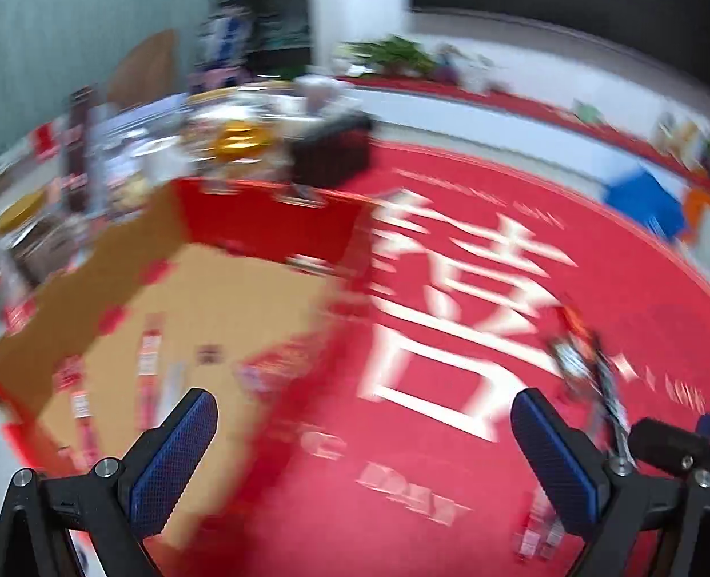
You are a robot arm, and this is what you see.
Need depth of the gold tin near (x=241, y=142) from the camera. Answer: 386 mm
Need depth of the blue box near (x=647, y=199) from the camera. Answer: 1018 mm
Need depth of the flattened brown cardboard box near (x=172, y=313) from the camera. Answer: 309 mm
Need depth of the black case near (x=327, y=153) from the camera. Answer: 417 mm
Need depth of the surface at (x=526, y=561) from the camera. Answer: 147 mm
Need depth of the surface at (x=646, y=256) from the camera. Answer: 357 mm
